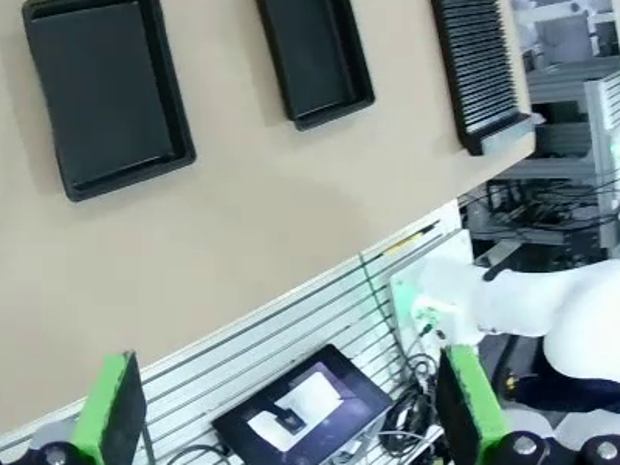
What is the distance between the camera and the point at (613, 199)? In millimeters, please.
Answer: 1750 millimeters.
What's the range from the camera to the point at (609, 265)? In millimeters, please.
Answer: 838 millimeters.
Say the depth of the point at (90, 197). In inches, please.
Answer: 20.1 inches.
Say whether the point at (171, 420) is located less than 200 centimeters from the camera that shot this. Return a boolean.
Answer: True
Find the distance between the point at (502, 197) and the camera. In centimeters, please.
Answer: 228.2 centimeters.
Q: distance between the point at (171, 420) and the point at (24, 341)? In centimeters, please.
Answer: 31.8 centimeters.
